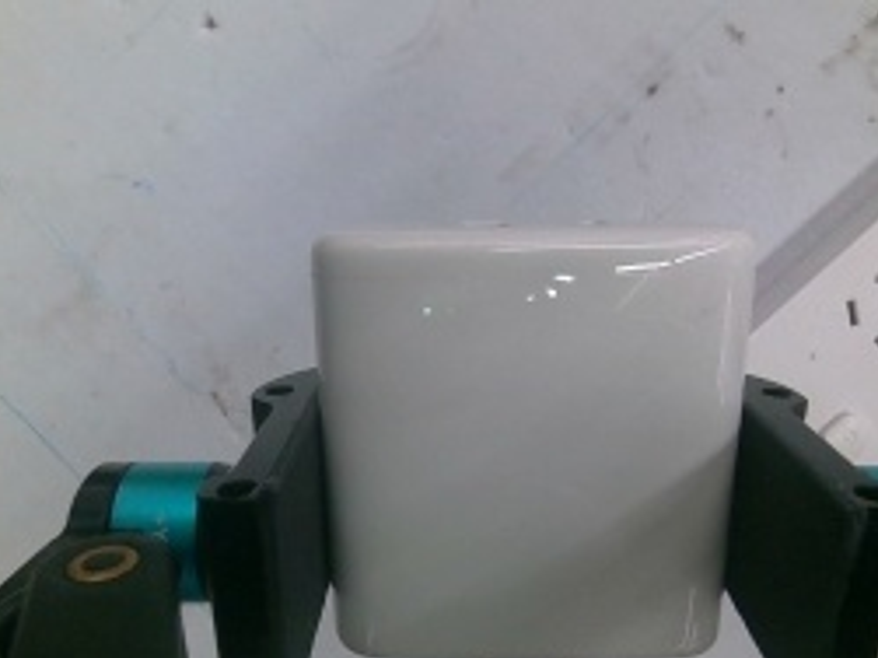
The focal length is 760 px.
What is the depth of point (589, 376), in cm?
9.0
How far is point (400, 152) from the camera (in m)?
0.255
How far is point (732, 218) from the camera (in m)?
0.252
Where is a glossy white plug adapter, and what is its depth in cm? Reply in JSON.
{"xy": [529, 351], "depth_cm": 8.9}
